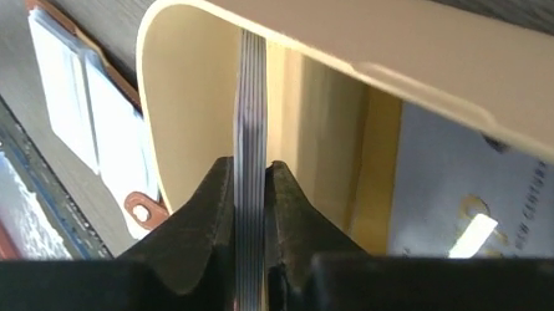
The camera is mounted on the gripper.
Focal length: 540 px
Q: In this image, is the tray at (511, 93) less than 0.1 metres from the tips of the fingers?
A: yes
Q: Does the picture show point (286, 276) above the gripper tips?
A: no
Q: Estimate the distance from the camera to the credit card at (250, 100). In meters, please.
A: about 0.121 metres
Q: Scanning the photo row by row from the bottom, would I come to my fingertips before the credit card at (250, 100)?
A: yes
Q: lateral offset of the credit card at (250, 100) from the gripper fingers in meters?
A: right by 0.001 metres
